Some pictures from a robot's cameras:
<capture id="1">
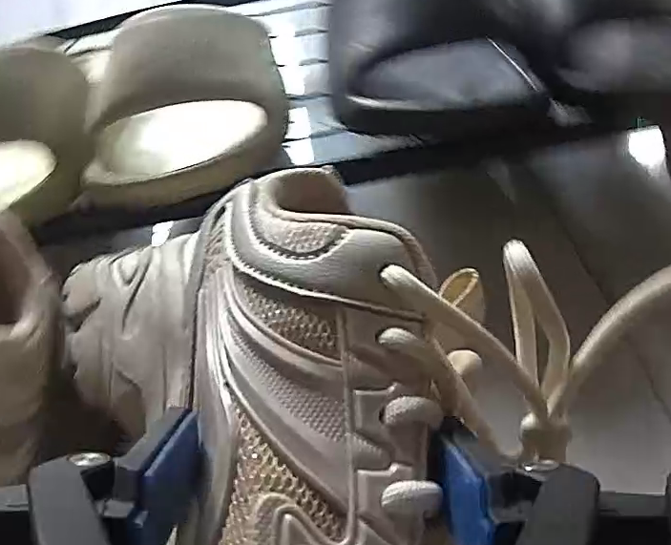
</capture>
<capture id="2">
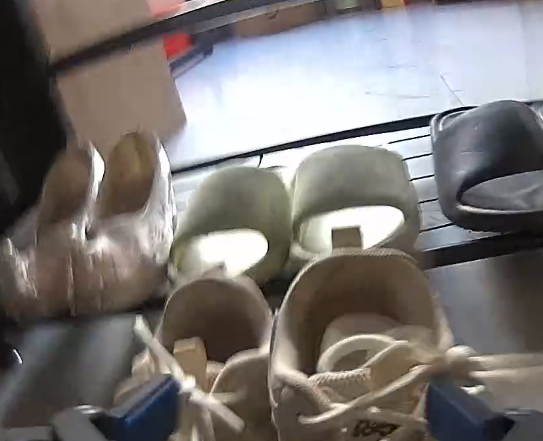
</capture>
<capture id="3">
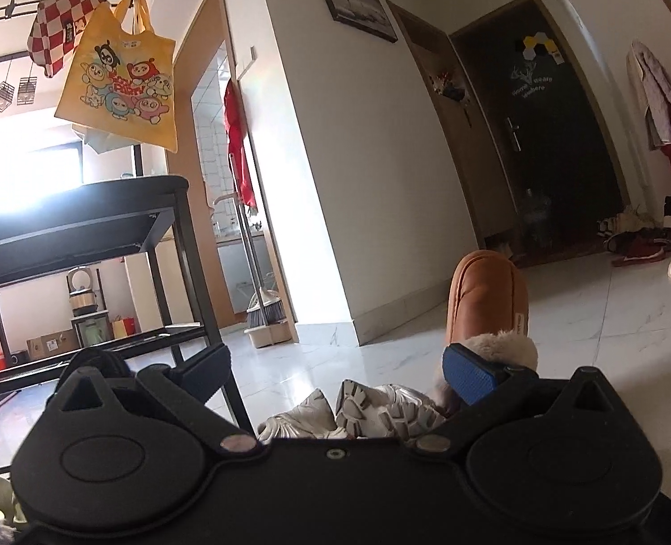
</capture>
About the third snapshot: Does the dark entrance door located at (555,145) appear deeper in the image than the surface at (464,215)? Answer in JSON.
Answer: {"estimate": true}
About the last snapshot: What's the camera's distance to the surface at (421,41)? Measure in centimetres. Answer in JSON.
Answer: {"estimate_cm": 200.5}
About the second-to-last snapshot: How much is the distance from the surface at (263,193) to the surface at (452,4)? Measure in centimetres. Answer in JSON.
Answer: {"estimate_cm": 238.4}
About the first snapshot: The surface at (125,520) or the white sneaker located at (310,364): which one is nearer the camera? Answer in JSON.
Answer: {"estimate": "surface at (125,520)"}
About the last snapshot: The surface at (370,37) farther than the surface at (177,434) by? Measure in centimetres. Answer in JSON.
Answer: {"estimate_cm": 145.3}
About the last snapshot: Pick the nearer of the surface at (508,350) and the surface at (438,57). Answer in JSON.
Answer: {"estimate": "surface at (508,350)"}
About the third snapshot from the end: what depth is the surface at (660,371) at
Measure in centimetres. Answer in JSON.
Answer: {"estimate_cm": 27.3}
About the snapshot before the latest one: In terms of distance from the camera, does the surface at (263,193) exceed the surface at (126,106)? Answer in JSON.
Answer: {"estimate": false}
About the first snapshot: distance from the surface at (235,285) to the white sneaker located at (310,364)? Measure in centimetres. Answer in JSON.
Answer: {"estimate_cm": 2.6}
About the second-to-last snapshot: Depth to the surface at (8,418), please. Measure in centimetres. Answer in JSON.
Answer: {"estimate_cm": 38.2}
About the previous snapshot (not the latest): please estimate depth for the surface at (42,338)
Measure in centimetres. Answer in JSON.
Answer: {"estimate_cm": 48.5}
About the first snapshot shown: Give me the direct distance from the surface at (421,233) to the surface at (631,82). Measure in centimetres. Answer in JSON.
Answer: {"estimate_cm": 13.3}
